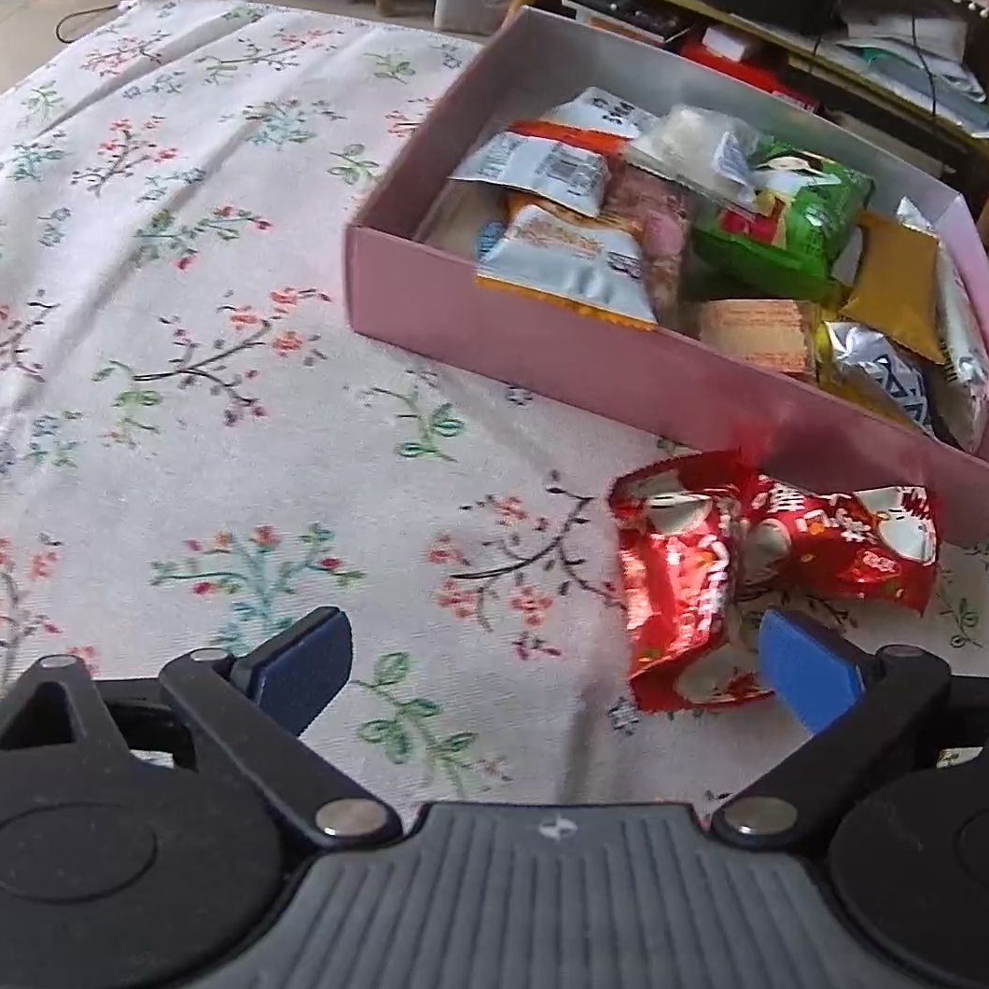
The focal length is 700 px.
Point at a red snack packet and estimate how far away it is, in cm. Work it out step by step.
Pixel: (677, 510)
Opposite edges: (680, 457), (703, 705)
Span in pixels = √((703 - 680)² + (705 - 457)²) = 249 px
Real span ≈ 6.7 cm
Distance = focal length · real span / span in pixels = 700 · 6.7 / 249 = 18.8 cm
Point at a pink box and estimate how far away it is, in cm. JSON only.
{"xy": [412, 296], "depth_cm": 19.8}
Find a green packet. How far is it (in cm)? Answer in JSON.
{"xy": [786, 249], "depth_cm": 24.2}
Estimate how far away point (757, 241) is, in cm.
24.5
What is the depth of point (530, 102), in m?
0.306
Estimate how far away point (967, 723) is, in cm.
8.2
